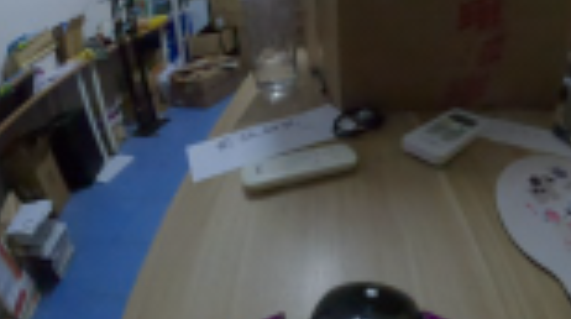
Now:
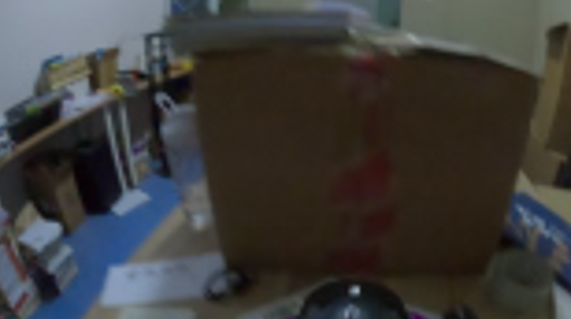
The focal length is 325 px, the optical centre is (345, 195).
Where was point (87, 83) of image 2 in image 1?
[54, 57]
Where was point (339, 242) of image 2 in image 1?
[459, 71]
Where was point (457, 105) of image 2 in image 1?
out of view
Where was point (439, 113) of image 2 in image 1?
out of view
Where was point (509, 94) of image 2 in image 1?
out of view
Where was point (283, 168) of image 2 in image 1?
out of view
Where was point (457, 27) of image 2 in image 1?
out of view
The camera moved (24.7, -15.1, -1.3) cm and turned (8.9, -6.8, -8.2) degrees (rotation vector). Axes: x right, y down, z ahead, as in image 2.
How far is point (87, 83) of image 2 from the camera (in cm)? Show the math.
In image 1: (54, 57)
Lens distortion: too large to triangulate
Depth by eye ≈ 171.8 cm
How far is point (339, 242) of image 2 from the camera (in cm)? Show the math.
In image 1: (459, 71)
Lens distortion: too large to triangulate
Depth by eye ≈ 44.2 cm
